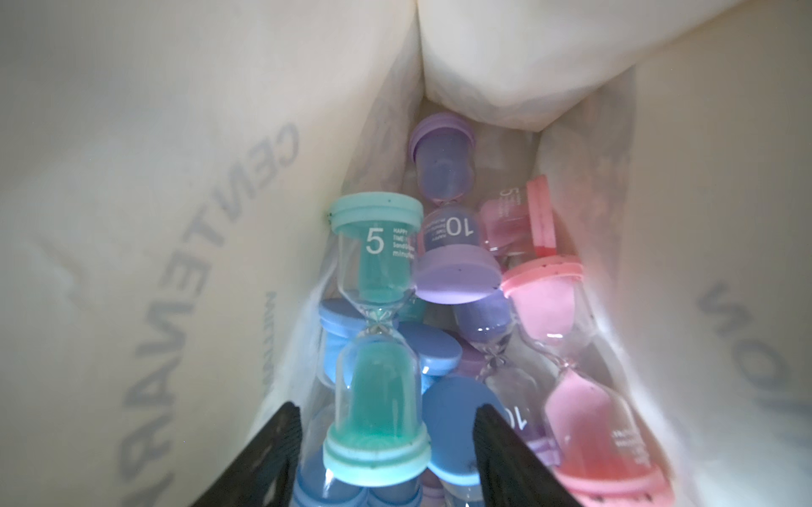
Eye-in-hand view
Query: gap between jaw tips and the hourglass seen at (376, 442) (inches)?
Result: Looks like 0.7 inches.
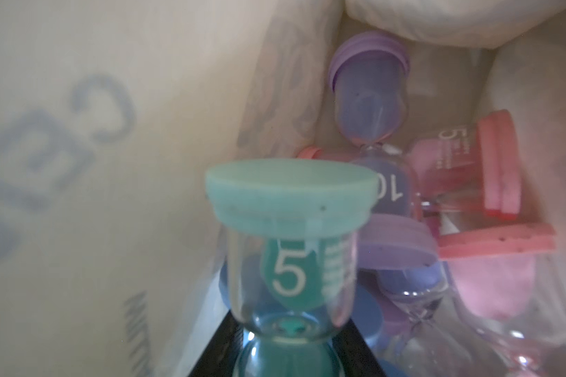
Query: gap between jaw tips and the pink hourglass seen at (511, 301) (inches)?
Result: Looks like 3.4 inches.
